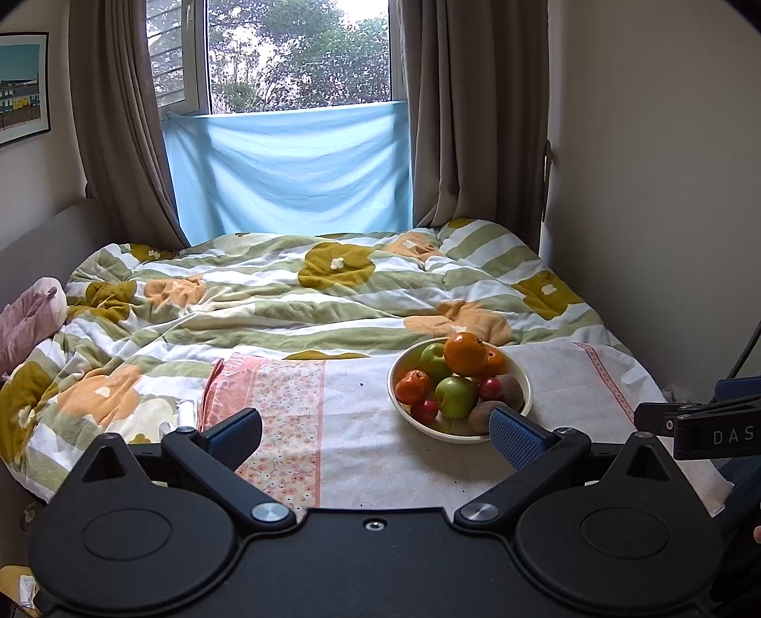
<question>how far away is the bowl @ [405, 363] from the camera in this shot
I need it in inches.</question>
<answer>20.0 in</answer>
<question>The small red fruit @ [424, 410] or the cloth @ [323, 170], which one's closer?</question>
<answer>the small red fruit</answer>
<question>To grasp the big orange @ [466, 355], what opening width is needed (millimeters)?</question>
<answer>58 mm</answer>
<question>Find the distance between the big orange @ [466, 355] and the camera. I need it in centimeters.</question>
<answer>43.1 cm</answer>
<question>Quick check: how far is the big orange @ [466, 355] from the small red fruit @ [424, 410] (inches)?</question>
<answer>3.4 in</answer>
